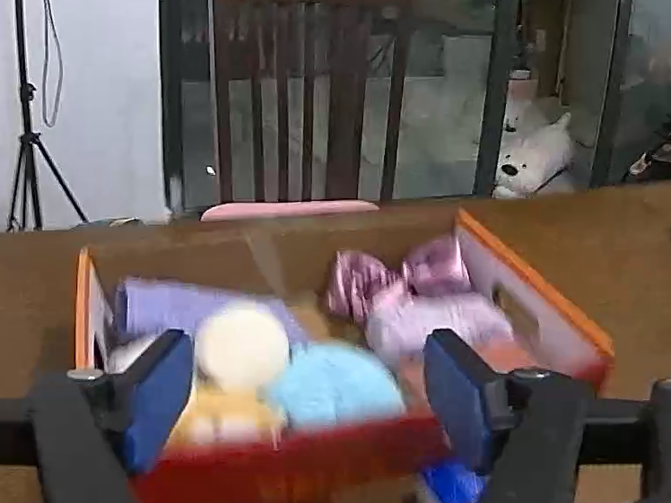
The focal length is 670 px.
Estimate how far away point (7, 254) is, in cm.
62.6
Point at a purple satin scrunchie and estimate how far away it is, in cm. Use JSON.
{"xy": [395, 277], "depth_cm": 55.0}
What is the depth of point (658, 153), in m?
2.27
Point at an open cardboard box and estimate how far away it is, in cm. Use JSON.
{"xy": [547, 299], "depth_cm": 46.5}
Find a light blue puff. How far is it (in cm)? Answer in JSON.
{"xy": [336, 382], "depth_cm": 42.8}
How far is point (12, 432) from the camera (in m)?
0.09
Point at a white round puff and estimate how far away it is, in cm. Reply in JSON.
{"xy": [244, 342], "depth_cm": 43.7}
